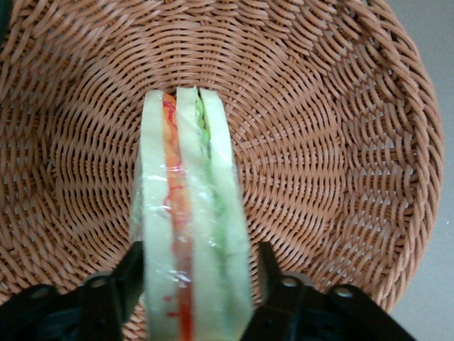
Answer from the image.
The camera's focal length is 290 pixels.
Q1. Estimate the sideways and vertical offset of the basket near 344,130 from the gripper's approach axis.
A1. Right by 9.7 cm, up by 6.8 cm

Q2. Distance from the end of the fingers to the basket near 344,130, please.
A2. 13.1 cm

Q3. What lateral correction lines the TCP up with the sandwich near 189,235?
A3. Left by 0.4 cm

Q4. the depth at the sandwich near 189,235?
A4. 13.1 cm

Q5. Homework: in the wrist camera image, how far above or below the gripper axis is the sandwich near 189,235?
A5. Up by 2.6 cm

